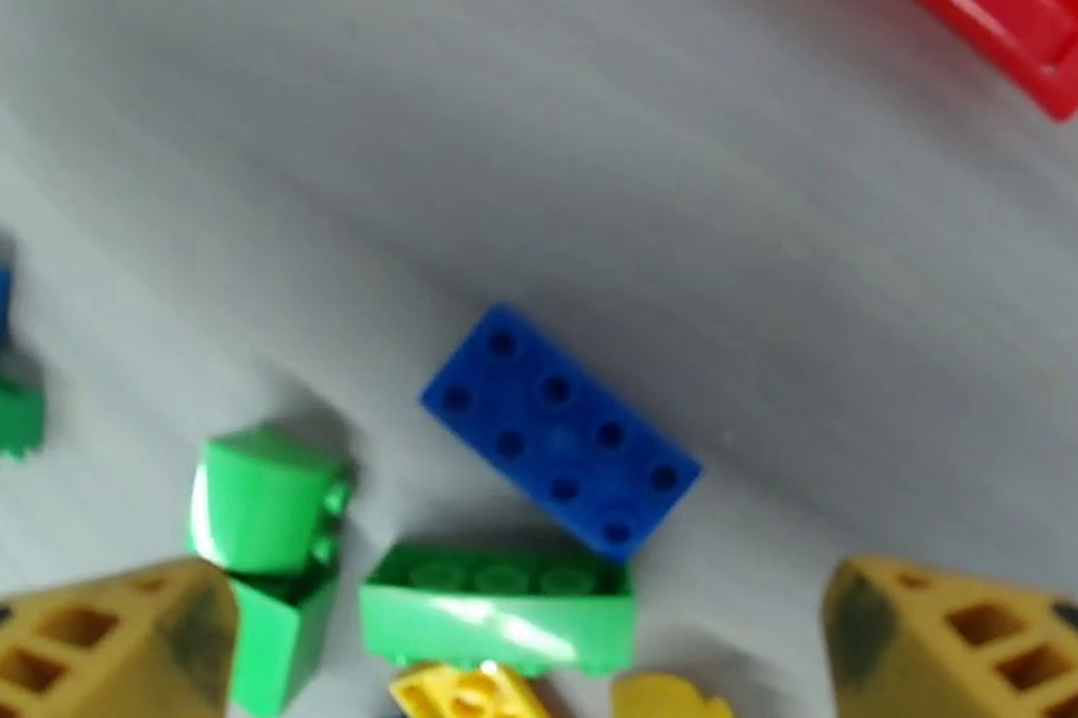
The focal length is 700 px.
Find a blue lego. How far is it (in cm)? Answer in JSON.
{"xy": [509, 393], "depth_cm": 15.8}
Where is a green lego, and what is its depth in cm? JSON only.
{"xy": [462, 608], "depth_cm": 14.3}
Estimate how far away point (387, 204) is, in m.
0.184
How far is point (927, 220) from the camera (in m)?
0.175
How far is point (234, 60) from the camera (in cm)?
19.2
